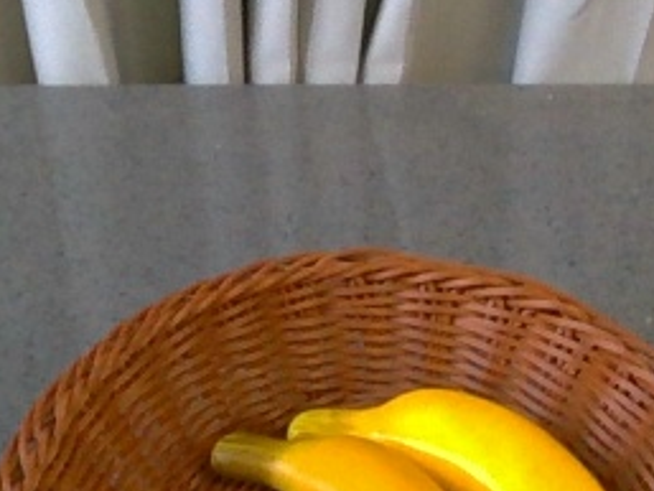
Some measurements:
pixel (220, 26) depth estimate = 618 mm.
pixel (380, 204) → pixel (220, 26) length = 163 mm.
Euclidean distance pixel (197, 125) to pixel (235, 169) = 57 mm.
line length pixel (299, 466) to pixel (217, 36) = 354 mm.
